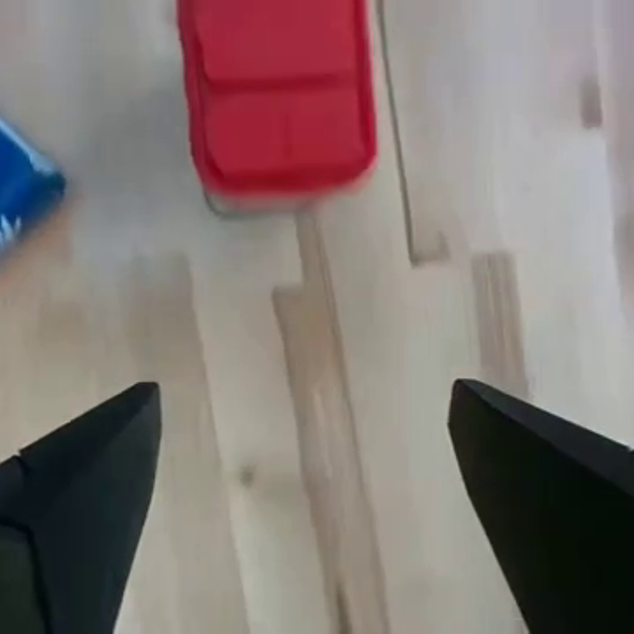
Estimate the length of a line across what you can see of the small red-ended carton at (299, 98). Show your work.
Actual span: about 4.6 cm
Edge pixels: (190, 107), (372, 93)
Apparent span = sqrt((372 - 190)^2 + (107 - 93)^2) = 183 px
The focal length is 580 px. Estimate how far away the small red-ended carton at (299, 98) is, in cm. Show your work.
Depth = focal length * actual span / apparent span = 580 * 4.6 / 183 = 14.6 cm
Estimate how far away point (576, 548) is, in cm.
7.2
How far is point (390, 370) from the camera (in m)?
0.233
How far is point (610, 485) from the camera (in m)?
0.066
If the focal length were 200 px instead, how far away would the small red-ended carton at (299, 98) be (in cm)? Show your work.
Depth = focal length * actual span / apparent span = 200 * 4.6 / 183 = 5.0 cm
